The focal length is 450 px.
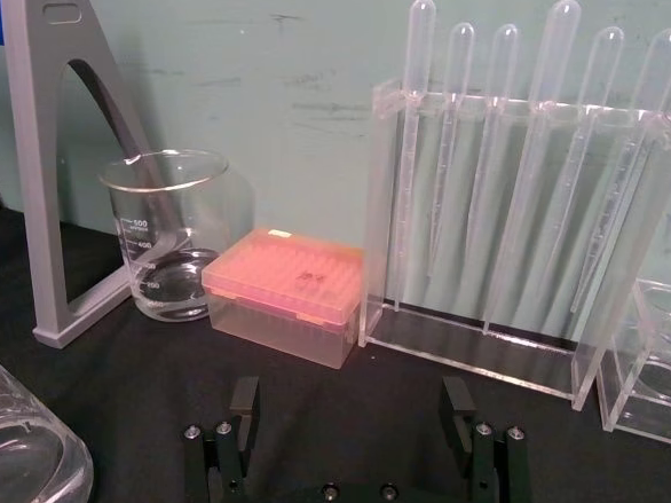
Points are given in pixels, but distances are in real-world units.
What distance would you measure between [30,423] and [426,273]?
277 mm

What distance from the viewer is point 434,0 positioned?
0.279 meters

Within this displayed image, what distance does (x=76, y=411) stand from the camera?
285mm

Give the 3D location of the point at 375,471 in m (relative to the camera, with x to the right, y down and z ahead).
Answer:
(0.022, 0.124, 0.254)

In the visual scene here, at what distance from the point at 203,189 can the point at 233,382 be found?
0.449 feet

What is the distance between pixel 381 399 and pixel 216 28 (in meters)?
0.298

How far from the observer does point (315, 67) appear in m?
0.327

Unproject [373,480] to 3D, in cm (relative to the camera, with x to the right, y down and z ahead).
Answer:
(2.1, 12.7, 25.0)

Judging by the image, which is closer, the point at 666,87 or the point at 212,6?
the point at 666,87

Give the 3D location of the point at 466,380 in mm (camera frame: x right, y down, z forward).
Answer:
(90, 90, 313)

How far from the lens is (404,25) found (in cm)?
29.3

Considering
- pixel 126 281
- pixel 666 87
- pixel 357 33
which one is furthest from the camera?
pixel 126 281

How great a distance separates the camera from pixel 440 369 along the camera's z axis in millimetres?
323

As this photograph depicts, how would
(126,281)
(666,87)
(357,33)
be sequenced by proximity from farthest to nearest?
(126,281) > (357,33) > (666,87)

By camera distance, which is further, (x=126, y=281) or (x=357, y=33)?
(x=126, y=281)

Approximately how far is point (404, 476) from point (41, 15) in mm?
351

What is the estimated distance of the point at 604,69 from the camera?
0.260 metres

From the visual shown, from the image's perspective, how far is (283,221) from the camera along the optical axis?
0.401 metres

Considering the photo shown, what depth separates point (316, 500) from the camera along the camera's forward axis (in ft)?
0.329

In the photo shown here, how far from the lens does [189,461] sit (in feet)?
0.419

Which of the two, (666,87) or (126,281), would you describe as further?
(126,281)

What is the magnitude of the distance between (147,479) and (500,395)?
0.732 ft

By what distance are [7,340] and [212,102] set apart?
0.808 ft
